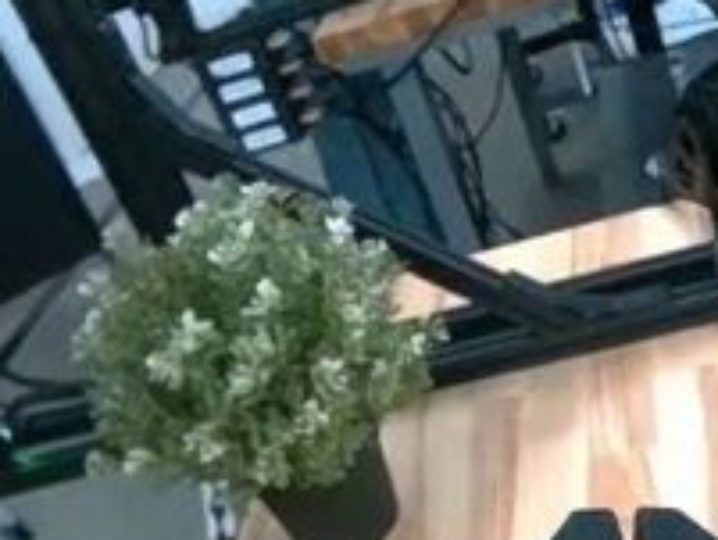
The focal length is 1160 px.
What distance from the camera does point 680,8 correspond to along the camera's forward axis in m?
3.096

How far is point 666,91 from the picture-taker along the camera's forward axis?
110.70 inches

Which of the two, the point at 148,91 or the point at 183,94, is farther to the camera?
the point at 183,94

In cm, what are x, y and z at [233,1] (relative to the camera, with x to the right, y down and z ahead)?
(-20.2, -45.2, 207.5)

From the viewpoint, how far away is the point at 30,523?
2.617m

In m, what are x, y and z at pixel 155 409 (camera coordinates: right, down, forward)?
(-0.098, 0.070, 0.593)

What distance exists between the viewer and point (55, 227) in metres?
3.629

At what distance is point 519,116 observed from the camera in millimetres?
3040

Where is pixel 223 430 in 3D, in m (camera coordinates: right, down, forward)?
(-0.064, 0.079, 0.577)

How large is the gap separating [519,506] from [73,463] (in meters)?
0.387

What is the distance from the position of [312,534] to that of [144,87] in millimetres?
285

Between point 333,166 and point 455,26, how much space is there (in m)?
0.369

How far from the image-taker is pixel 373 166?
79.03 inches

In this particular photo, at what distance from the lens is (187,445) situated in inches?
22.82

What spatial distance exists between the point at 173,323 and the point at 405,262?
201mm

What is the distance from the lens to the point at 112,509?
253.1 cm

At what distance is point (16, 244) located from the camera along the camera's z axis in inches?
142.55

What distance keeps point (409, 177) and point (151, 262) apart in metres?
1.399

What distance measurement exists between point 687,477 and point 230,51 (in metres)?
1.458
